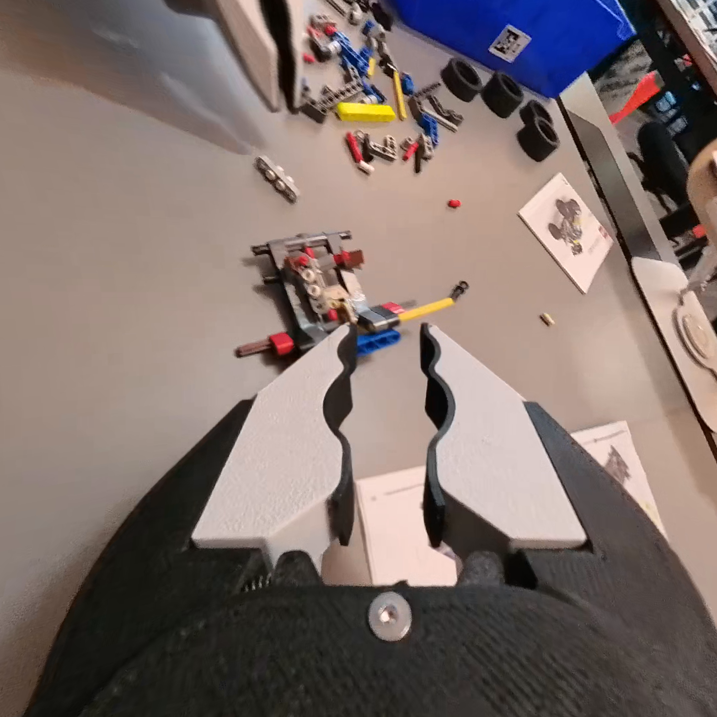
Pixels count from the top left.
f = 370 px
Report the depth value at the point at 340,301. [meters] 0.20 meters.
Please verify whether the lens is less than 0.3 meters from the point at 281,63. yes
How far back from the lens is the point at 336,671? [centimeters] It's roughly 4 centimeters from the lens.
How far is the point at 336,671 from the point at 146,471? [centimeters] It's about 13 centimeters.
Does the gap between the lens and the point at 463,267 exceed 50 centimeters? no
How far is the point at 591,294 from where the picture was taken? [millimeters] That's 358 millimeters.
